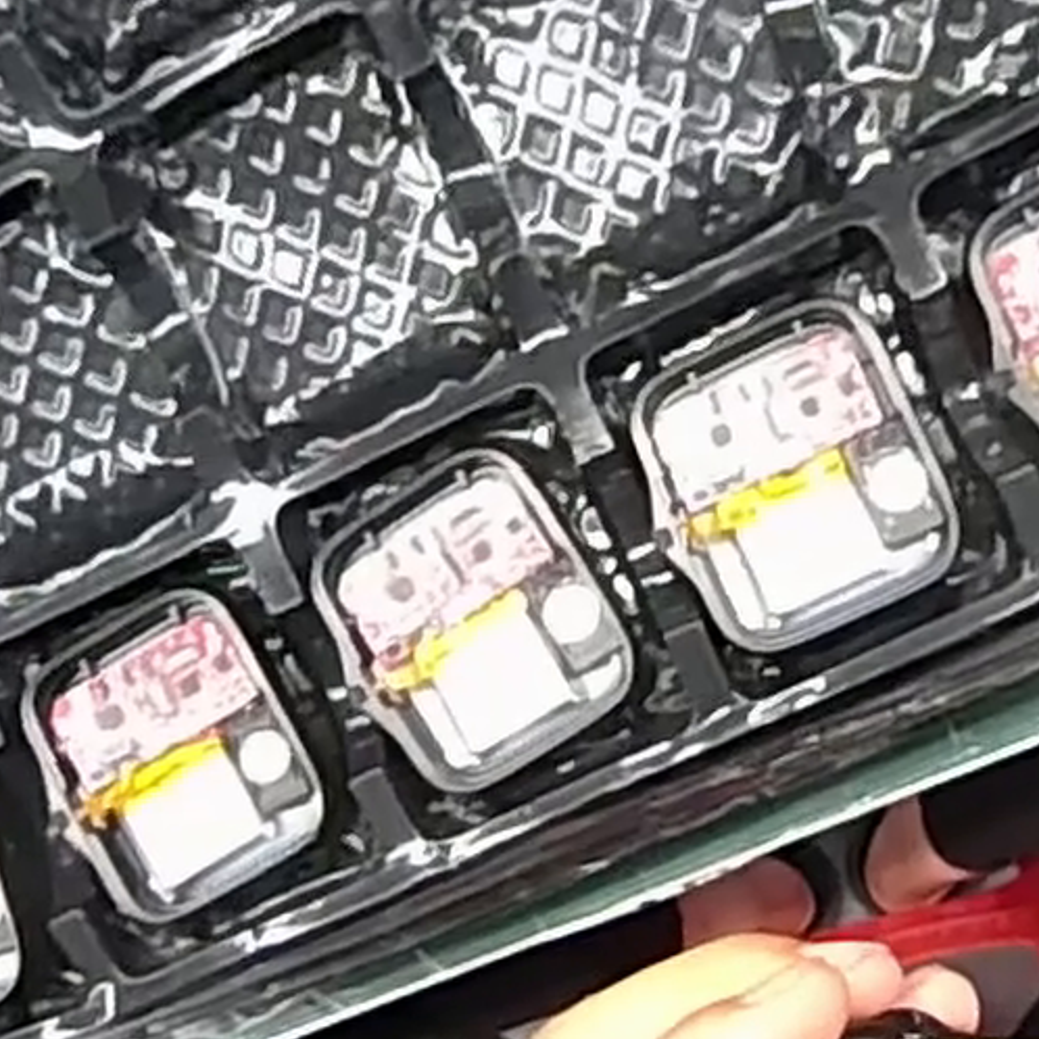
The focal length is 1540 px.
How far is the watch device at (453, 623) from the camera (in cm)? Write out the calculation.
Opposite edges: (388, 513), (543, 756)
True size: about 4.2 cm
Size in the image = sqrt((543 - 388)^2 + (756 - 513)^2) = 288 px
Depth = focal length * true size / size in the image = 1540 * 4.2 / 288 = 22.5 cm
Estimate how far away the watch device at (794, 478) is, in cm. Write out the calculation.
Opposite edges: (727, 356), (855, 622)
True size: about 4.1 cm
Size in the image = sqrt((855 - 727)^2 + (622 - 356)^2) = 295 px
Depth = focal length * true size / size in the image = 1540 * 4.1 / 295 = 21.4 cm
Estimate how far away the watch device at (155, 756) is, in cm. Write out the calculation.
Opposite edges: (102, 626), (241, 887)
True size: about 4.4 cm
Size in the image = sqrt((241 - 102)^2 + (887 - 626)^2) = 296 px
Depth = focal length * true size / size in the image = 1540 * 4.4 / 296 = 22.9 cm
